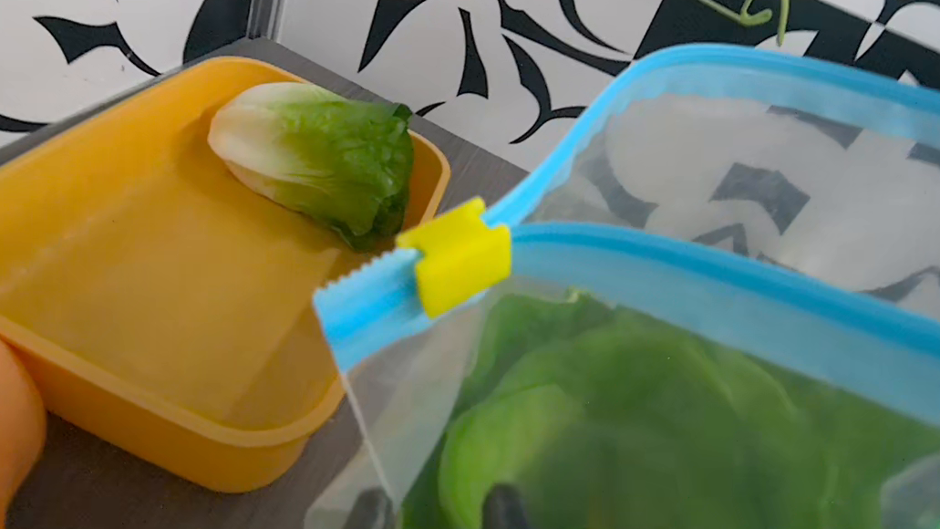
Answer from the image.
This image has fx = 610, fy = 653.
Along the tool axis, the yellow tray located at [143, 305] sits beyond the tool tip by 27 centimetres.
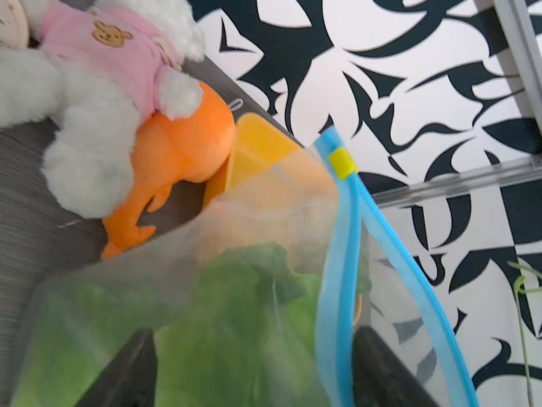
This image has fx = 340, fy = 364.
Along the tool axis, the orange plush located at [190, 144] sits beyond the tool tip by 29 centimetres.
